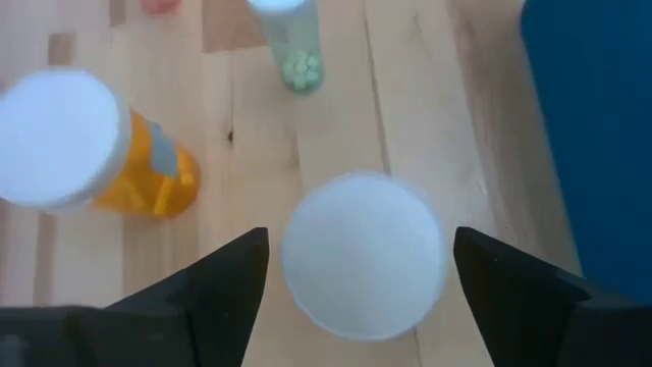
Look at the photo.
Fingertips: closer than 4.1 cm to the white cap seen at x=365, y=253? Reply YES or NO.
YES
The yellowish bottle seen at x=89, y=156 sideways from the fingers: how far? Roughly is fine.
left 8 cm
